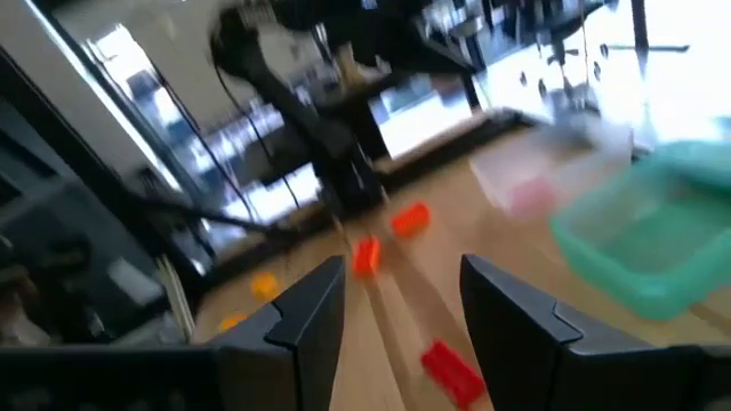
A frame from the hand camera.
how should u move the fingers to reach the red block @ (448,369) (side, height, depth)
6.2 cm to the right; 21.5 cm down; 18.2 cm forward
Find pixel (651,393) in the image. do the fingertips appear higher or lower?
higher
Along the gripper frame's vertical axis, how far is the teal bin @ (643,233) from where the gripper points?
11.7 cm down
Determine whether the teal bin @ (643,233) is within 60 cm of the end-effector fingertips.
yes
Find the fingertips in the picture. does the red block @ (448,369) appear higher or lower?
lower
